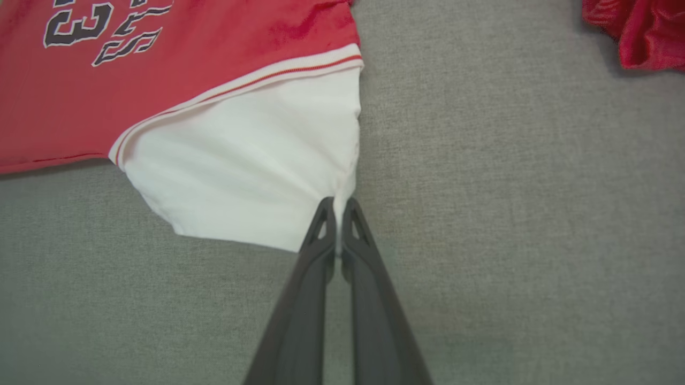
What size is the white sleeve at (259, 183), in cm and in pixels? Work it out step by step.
Physical span ≈ 9.7 cm
Edges: (233, 96), (279, 249)
Span in pixels = √((279 − 233)² + (249 − 96)²) = 160 px
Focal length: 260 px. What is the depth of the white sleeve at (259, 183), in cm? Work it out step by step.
Distance from the camera = focal length × physical span ÷ span in pixels = 260 × 9.7 ÷ 160 = 15.8 cm
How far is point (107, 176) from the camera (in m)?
0.19
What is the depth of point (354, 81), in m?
0.15
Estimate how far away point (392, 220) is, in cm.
15.0
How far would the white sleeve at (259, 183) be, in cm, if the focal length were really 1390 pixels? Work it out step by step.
Distance from the camera = focal length × physical span ÷ span in pixels = 1390 × 9.7 ÷ 160 = 84.3 cm
